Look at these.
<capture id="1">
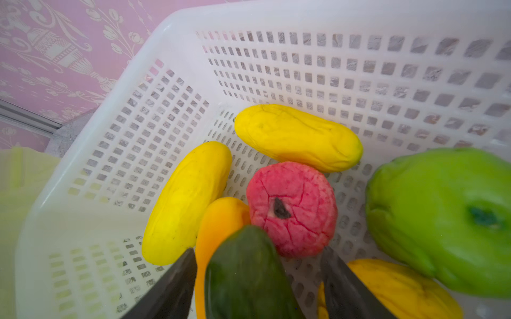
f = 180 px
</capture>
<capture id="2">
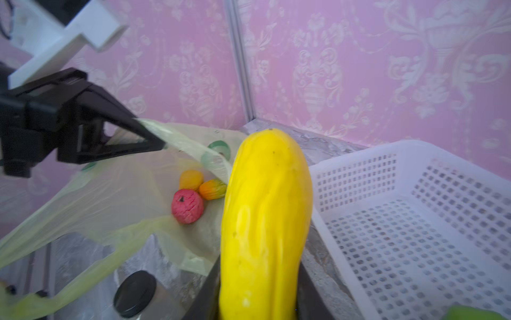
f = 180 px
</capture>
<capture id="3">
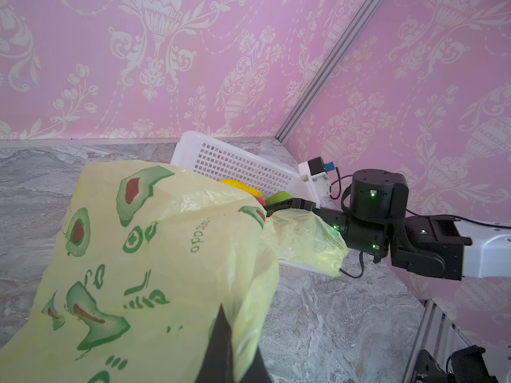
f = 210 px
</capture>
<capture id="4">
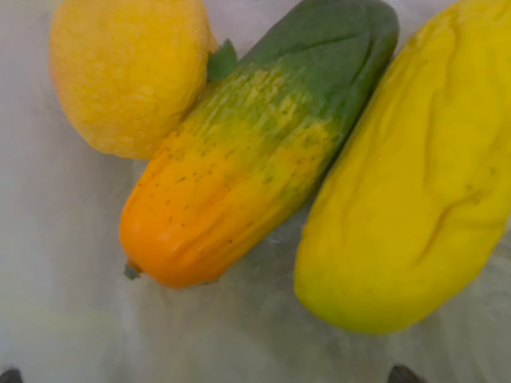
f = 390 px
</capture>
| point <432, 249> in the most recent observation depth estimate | 10.4 cm |
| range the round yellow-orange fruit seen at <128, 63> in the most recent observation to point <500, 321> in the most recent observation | 13.6 cm |
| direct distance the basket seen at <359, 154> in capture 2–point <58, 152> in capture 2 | 41.6 cm |
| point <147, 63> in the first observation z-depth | 19.6 cm |
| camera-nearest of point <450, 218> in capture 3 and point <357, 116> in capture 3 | point <450, 218> in capture 3 |
